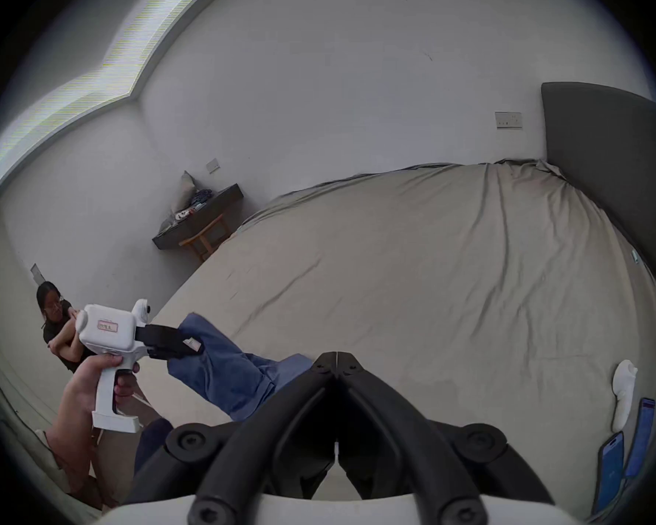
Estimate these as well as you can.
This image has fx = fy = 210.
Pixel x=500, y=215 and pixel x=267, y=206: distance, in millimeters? 1379
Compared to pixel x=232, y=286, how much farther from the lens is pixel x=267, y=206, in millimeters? 697
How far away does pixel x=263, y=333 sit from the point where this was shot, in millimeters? 500
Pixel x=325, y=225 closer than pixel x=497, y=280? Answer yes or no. No.
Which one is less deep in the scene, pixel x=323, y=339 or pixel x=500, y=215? pixel x=323, y=339
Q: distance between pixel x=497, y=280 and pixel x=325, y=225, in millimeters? 658
